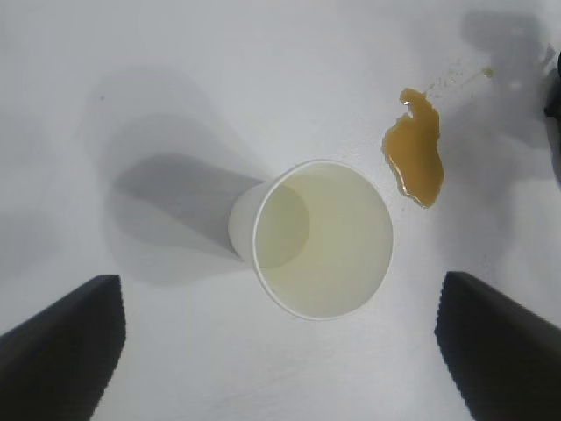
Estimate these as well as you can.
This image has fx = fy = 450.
distance camera to the point at (85, 206) ... 23 cm
the point at (477, 125) depth (from camera) ... 34 cm
foreground pick, the point at (450, 132) vs the point at (202, 347) ... the point at (202, 347)
the point at (85, 206) / the point at (252, 58) distance ... 12 cm
the point at (378, 84) distance from lens ... 30 cm
